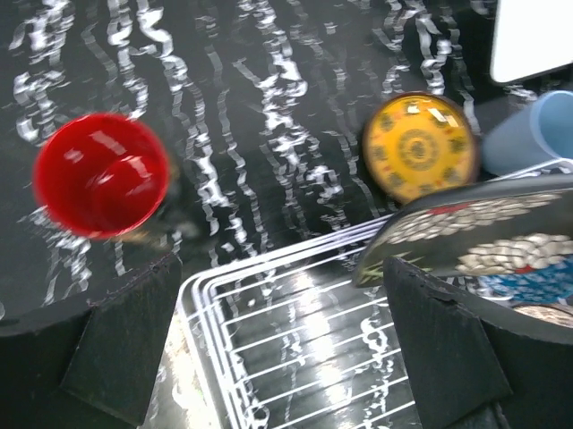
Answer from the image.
Q1. To make space for a caption beside the light blue cup, away from the red mug, should the image be padded on the right or left edge?
A1. right

Q2. Which direction, right or left, do you sweep the light blue cup to get it farther from the gripper, as the camera sees it?
A2. right

Q3. Would at least one of these be false in the camera view: 'the red mug is left of the gripper', 'the gripper is right of the red mug'?
A3. no

